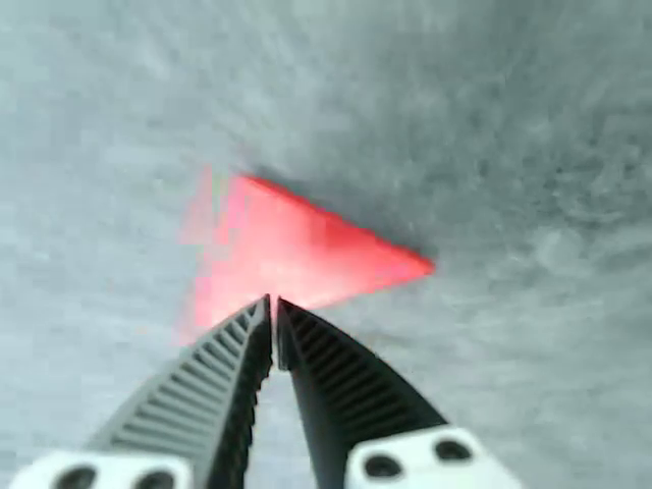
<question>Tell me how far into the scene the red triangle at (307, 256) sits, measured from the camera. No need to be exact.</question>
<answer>6 inches</answer>
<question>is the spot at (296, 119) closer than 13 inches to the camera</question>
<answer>Yes</answer>
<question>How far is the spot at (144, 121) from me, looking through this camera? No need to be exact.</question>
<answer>6 inches</answer>
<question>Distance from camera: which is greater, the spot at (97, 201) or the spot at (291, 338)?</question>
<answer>The spot at (97, 201)</answer>
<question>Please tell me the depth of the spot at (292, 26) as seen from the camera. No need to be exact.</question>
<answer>5 inches</answer>
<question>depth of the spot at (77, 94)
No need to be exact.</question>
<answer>6 inches</answer>
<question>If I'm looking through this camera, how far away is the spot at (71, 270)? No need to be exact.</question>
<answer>7 inches</answer>
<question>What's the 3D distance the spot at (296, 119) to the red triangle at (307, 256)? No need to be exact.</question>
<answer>2 inches</answer>
